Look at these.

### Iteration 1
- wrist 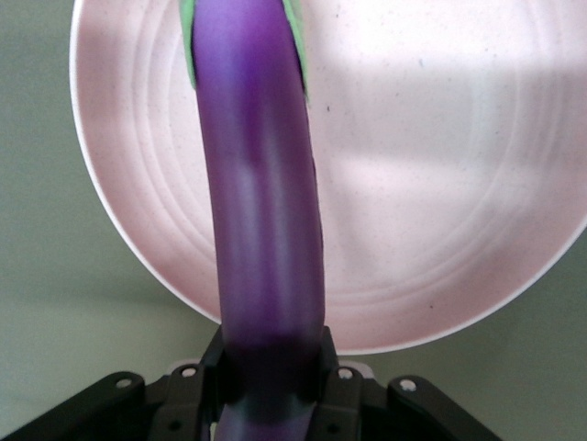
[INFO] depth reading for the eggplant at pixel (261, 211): 11 centimeters
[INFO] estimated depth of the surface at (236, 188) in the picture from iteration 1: 11 centimeters

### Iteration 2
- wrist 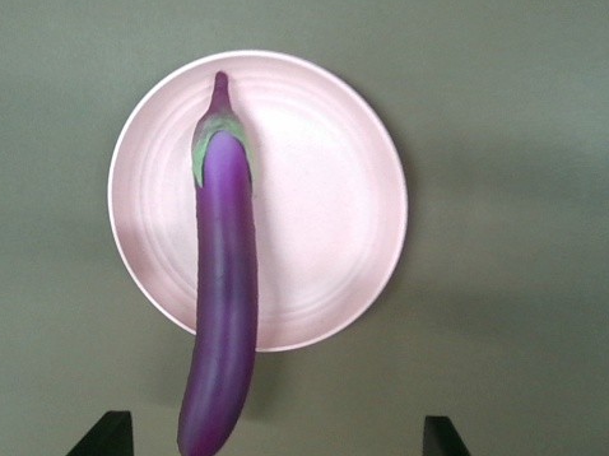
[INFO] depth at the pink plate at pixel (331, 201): 33 centimeters
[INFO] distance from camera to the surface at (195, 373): 31 centimeters
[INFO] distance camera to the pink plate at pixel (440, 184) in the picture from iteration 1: 15 centimeters
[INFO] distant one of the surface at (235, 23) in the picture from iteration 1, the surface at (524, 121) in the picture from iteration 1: The surface at (524, 121) in the picture from iteration 1
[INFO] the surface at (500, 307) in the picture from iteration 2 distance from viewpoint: 34 centimeters
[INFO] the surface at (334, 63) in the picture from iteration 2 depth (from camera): 32 centimeters
